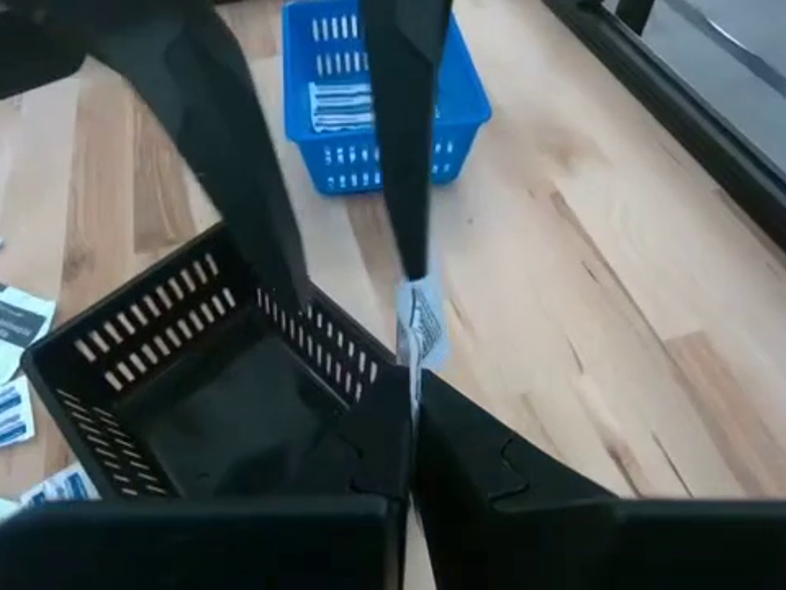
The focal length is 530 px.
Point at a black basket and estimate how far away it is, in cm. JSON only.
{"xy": [195, 382], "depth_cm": 26.8}
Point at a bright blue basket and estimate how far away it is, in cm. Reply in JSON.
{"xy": [326, 56], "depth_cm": 39.6}
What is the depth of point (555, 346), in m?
0.27
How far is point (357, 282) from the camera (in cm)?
29.9
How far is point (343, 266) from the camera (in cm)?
30.6
